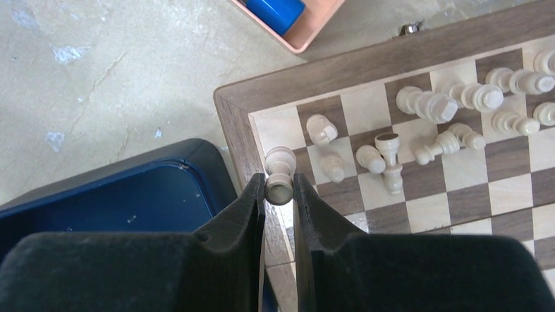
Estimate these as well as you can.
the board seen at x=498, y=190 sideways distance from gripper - Right 0.160 meters
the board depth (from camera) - 0.224 meters
